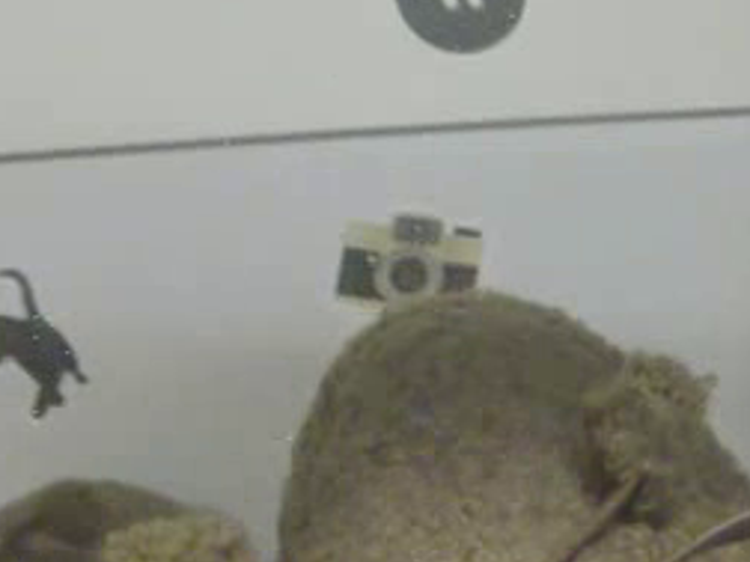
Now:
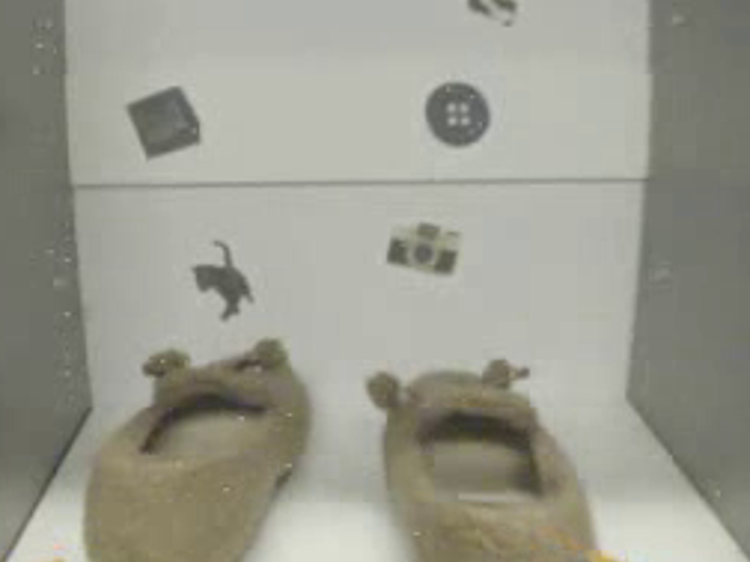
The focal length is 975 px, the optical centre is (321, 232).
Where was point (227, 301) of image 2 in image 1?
[39, 383]
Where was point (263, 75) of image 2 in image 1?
out of view
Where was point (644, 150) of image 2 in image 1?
out of view
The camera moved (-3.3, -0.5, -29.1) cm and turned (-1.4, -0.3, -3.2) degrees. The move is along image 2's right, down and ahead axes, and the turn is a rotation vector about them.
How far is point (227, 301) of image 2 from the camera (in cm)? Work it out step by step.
Match in image 1: (39, 383)
Lens distortion: too large to triangulate
Estimated depth ≈ 59.2 cm
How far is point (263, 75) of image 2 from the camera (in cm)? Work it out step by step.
Match in image 1: out of view, so can't triangulate
Estimated depth ≈ 56.1 cm
